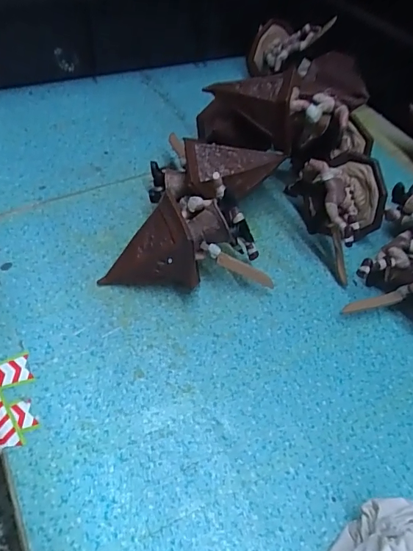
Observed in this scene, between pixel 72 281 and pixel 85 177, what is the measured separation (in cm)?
11.3

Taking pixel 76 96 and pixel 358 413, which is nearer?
pixel 358 413

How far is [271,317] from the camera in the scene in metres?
0.304

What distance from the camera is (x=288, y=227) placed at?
36.3cm

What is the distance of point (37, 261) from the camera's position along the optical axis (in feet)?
1.033

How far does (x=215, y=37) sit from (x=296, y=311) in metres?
0.384

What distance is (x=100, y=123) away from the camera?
0.435 metres

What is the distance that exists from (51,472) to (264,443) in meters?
0.114

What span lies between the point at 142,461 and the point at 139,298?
108mm

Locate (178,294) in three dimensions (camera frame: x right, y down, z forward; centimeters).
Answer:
(-1.9, 1.3, 30.9)

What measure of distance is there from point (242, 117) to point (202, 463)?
245mm

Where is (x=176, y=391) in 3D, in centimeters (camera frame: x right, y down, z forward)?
(-1.8, 6.9, 26.3)

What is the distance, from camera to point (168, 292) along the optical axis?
308 millimetres

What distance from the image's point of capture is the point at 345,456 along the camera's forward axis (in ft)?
0.810

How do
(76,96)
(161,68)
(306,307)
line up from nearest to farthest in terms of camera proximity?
1. (306,307)
2. (76,96)
3. (161,68)

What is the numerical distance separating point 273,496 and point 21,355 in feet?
0.545

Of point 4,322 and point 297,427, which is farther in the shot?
point 4,322

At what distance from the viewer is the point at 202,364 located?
0.276 m

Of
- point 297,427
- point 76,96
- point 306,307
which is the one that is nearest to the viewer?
point 297,427

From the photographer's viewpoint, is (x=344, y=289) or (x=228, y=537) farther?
(x=344, y=289)

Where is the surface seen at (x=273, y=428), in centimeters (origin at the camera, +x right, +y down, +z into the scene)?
(3.9, 8.8, 25.3)

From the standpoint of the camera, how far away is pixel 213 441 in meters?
0.246

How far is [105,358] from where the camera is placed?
272 millimetres
